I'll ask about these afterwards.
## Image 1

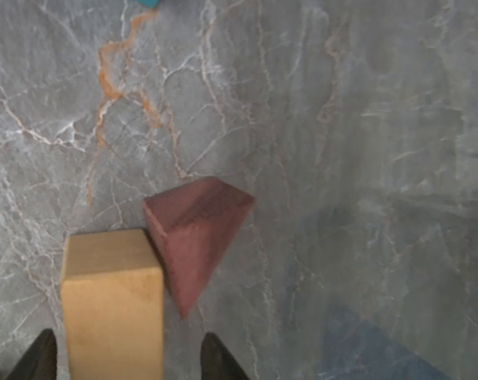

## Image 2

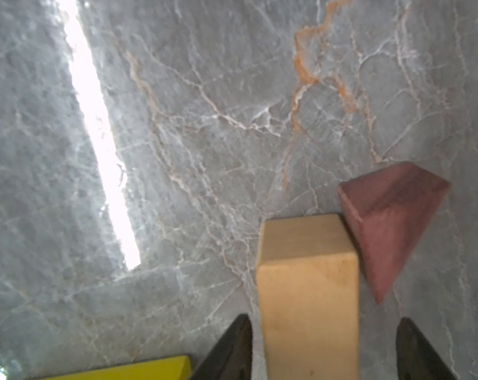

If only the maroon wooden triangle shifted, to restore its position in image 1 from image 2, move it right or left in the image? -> left
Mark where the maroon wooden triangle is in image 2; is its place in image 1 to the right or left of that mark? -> left
